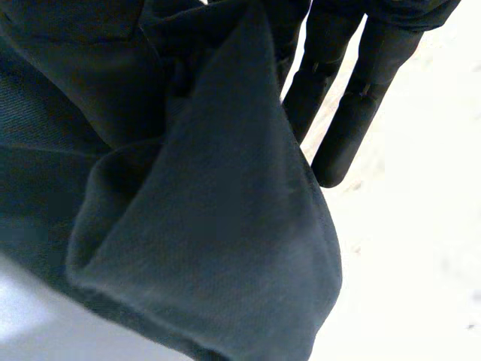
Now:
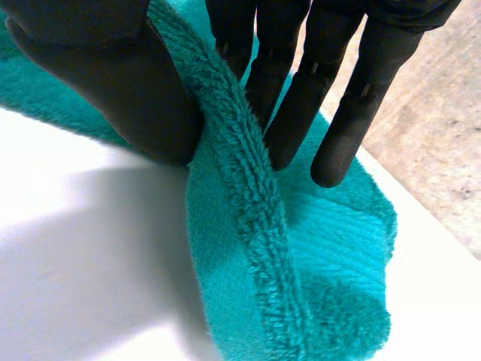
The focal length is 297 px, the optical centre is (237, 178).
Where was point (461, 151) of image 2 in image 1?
[350, 206]
